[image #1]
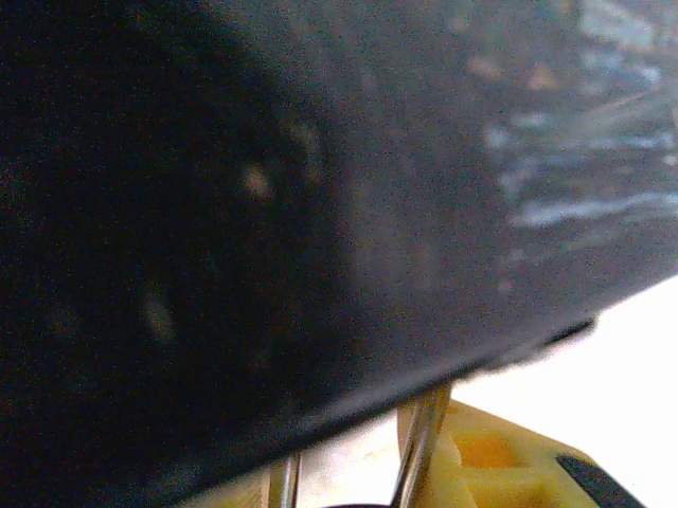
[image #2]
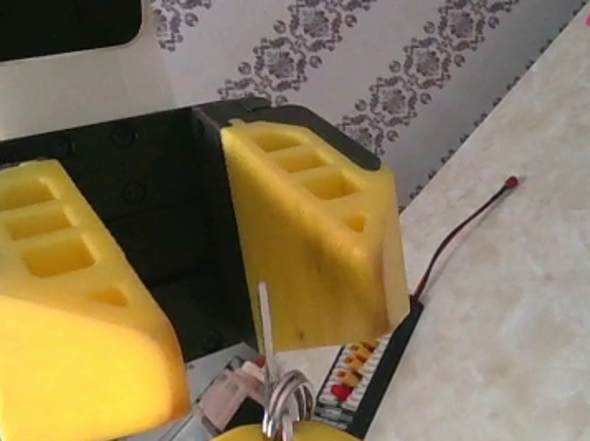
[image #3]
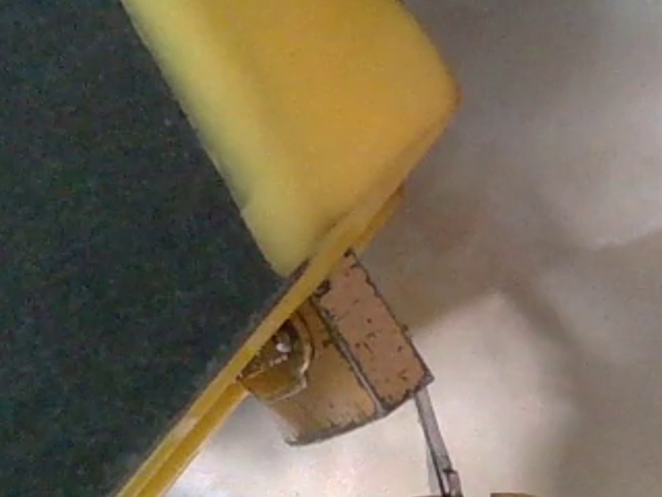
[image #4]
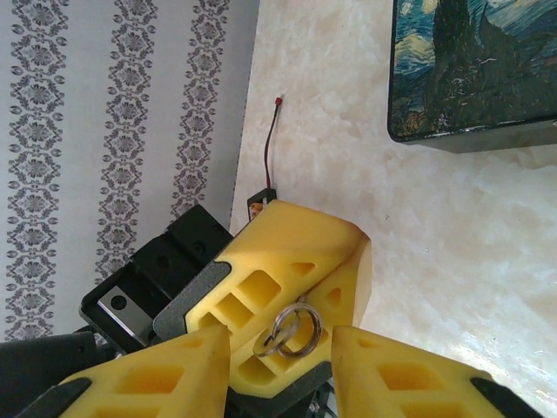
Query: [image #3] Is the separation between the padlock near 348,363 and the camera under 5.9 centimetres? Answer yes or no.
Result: no
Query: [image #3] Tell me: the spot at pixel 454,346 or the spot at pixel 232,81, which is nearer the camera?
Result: spot at pixel 232,81
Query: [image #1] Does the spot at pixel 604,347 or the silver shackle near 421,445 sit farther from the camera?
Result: spot at pixel 604,347
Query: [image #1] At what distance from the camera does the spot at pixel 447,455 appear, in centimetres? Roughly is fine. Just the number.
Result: 7
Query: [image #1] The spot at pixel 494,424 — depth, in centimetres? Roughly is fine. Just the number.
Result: 7
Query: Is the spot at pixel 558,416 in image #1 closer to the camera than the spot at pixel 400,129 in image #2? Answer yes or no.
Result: yes
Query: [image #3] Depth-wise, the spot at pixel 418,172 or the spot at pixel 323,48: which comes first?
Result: spot at pixel 323,48
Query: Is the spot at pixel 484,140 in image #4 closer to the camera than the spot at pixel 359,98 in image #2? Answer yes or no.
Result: yes
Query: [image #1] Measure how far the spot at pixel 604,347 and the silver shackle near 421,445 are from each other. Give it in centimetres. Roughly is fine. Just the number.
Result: 17
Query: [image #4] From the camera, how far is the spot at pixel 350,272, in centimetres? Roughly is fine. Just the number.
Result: 9
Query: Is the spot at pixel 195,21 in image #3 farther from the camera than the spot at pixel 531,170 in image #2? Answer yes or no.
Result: no
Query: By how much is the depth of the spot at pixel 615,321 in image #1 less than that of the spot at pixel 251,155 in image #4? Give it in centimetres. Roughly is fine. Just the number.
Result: 44
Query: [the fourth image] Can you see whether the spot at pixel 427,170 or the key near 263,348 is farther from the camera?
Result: spot at pixel 427,170
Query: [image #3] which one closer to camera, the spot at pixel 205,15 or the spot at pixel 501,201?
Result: spot at pixel 205,15
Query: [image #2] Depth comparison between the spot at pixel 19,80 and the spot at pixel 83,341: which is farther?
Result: spot at pixel 19,80
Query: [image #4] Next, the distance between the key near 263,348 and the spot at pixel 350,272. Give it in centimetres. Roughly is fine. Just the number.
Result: 4
